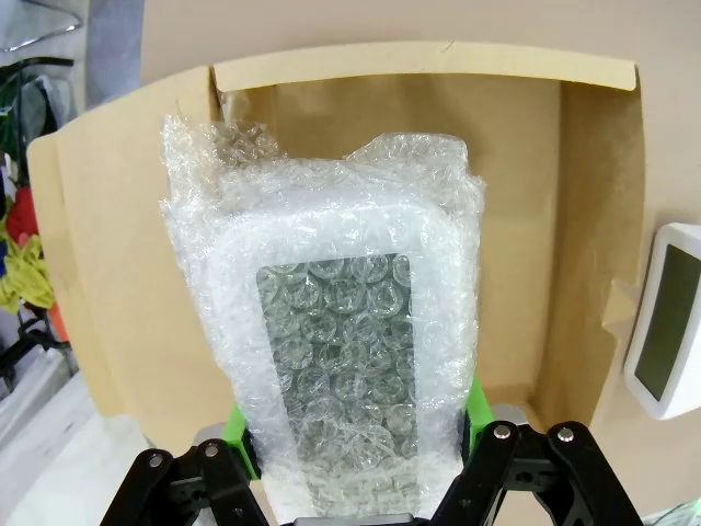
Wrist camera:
How far away from the viewer does the spot at (583, 260) sit?
Answer:
around 206mm
What's the depth of the spot at (199, 506) in this frame?
Answer:
around 94mm
Can you tell how far the spot at (618, 235) is from the camera?
Answer:
around 169mm
Under 400mm from the camera, the spot at (620, 32)?
Answer:
yep
